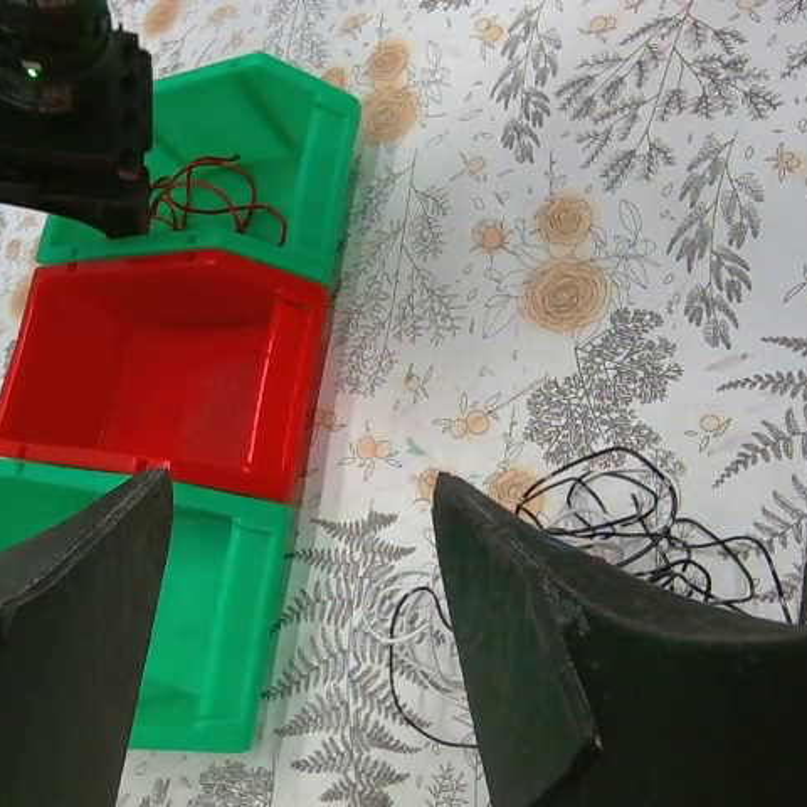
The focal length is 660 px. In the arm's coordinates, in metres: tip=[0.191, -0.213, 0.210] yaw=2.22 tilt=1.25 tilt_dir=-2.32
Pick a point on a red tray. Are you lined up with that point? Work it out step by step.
Red tray: pixel (177, 360)
Spot straight below the gripper: (490, 567)
Error right in the picture ≈ -0.193 m
Error up in the picture ≈ 0.140 m
Picture right, in the arm's axes = (cos(yaw), sin(yaw)) = (cos(2.22), sin(2.22)) = (-0.605, 0.797)
Picture up, in the arm's axes = (-sin(yaw), cos(yaw)) = (-0.797, -0.605)
Move = error right * picture right + error up * picture up = -0.193 * (-0.605, 0.797) + 0.140 * (-0.797, -0.605) = (0.005, -0.239) m
New position = tip + move = (0.191, -0.213) + (0.005, -0.239) = (0.196, -0.452) m
Distance to move = sqrt(0.005^2 + (-0.239)^2) = 0.239 m
Lined up (within 0.02 m)? 0.239 >= 0.02, so no
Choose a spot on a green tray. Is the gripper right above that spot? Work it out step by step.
Green tray: pixel (222, 592)
Spot straight below the gripper: (490, 567)
Error right in the picture ≈ -0.122 m
Error up in the picture ≈ -0.012 m
Picture right, in the arm's axes = (cos(yaw), sin(yaw)) = (cos(2.22), sin(2.22)) = (-0.605, 0.797)
Picture up, in the arm's axes = (-sin(yaw), cos(yaw)) = (-0.797, -0.605)
Move = error right * picture right + error up * picture up = -0.122 * (-0.605, 0.797) + (-0.012) * (-0.797, -0.605) = (0.083, -0.090) m
New position = tip + move = (0.191, -0.213) + (0.083, -0.090) = (0.274, -0.303) m
Distance to move = sqrt(0.083^2 + (-0.090)^2) = 0.122 m
Lined up (within 0.02 m)? 0.122 >= 0.02, so no
